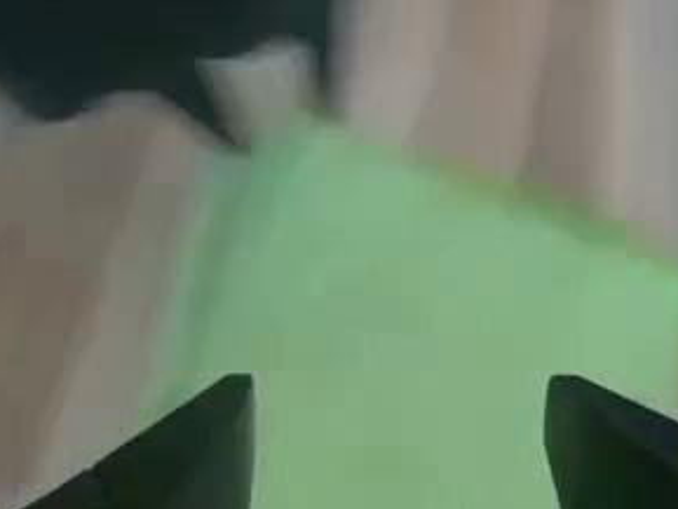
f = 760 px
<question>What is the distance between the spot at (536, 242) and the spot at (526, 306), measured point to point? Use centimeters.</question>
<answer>2.6 cm</answer>
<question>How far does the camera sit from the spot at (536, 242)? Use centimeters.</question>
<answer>28.1 cm</answer>
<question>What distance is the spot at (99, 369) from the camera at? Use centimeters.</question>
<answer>22.6 cm</answer>
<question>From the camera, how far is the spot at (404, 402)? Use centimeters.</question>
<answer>24.6 cm</answer>
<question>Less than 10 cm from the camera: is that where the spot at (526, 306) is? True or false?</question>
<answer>false</answer>
